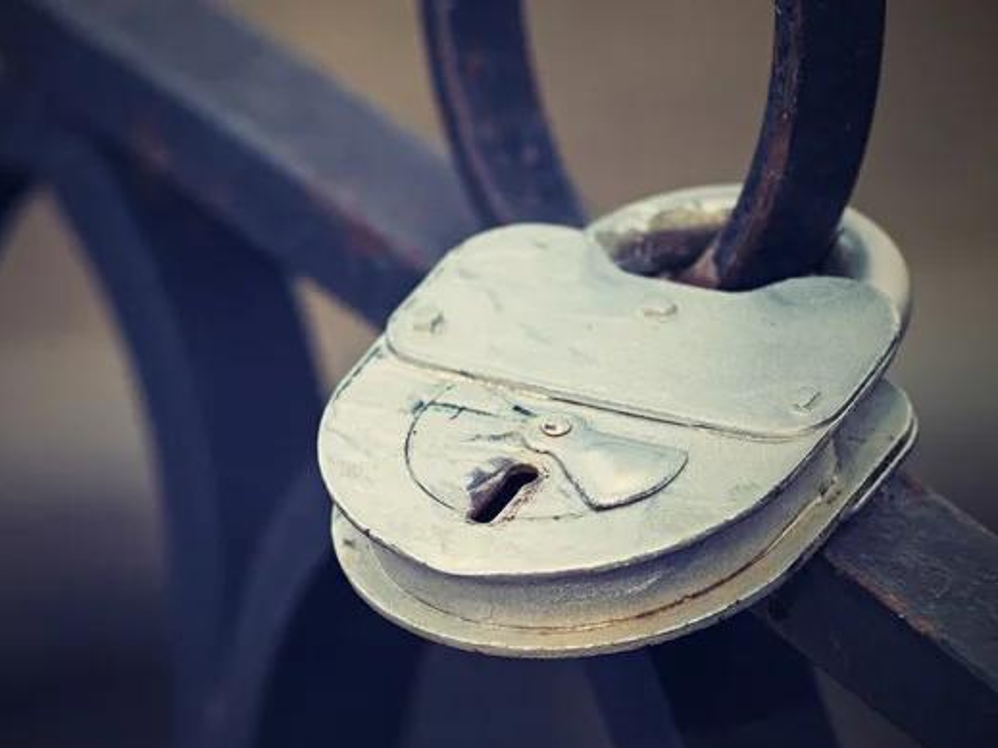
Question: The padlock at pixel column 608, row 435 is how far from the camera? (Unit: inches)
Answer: around 11.1 in

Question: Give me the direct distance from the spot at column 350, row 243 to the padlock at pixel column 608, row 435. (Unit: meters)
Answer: around 0.098 m

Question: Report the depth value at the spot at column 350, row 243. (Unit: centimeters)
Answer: around 36.8 cm

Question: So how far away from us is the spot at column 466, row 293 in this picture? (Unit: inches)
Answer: around 12.1 in

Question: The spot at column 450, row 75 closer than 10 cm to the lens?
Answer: no

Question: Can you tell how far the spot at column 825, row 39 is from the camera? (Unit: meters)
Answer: around 0.288 m

